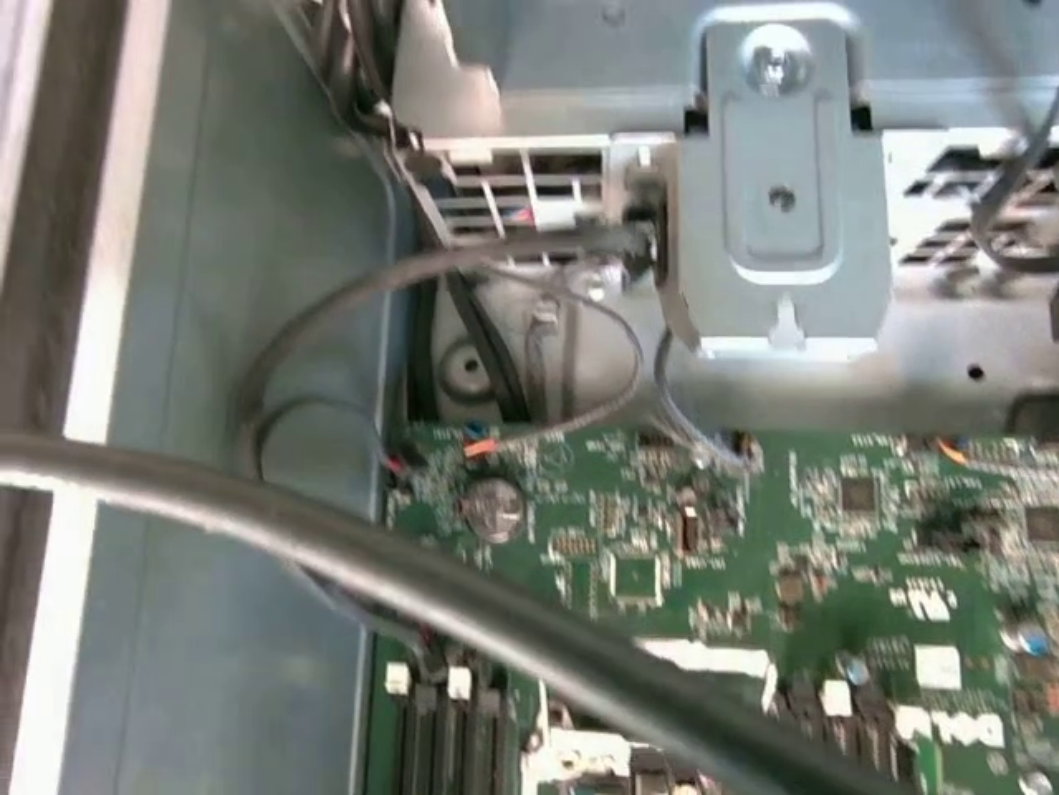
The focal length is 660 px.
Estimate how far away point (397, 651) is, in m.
0.22
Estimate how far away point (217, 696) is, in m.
0.13
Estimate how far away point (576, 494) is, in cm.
22.6
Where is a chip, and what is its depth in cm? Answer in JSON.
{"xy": [854, 489], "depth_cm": 21.9}
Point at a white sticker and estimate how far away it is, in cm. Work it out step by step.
Position in the image: (935, 661)
Edges: (915, 668), (960, 668)
Size in the image = 960 - 915 = 45 px
True size: about 1.4 cm
Distance = focal length * true size / size in the image = 660 * 1.4 / 45 = 20.5 cm
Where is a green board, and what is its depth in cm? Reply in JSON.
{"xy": [881, 554], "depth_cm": 21.6}
